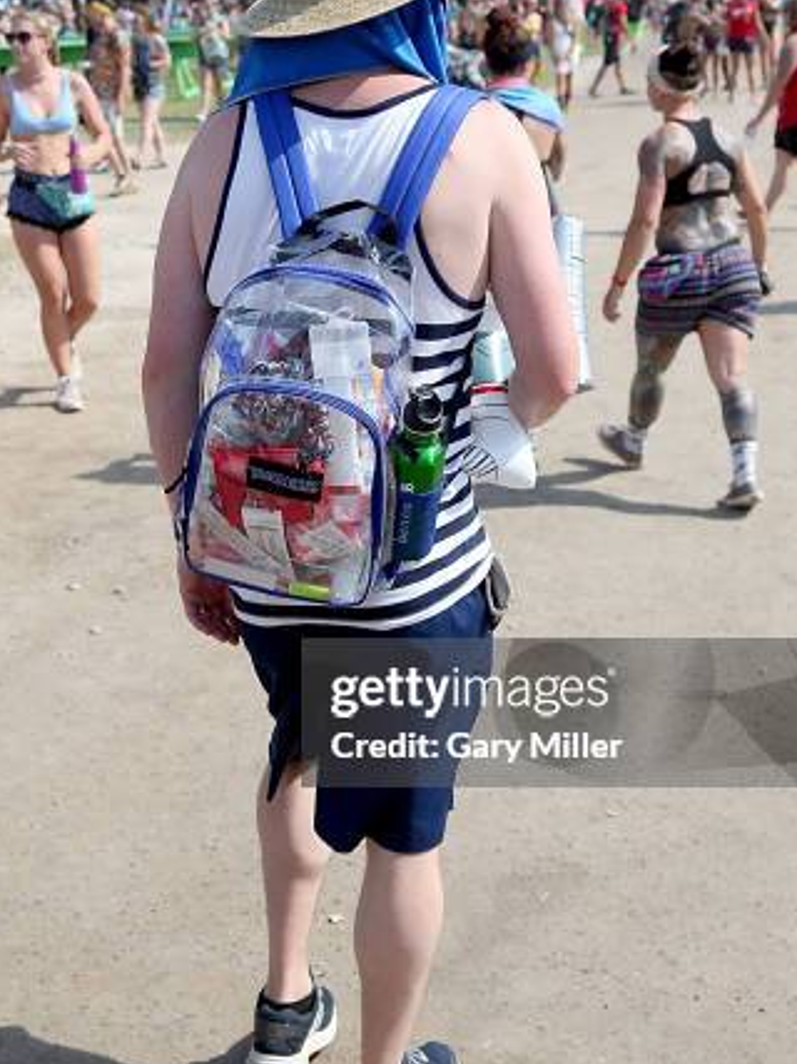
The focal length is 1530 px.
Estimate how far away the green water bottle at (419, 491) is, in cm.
219.9
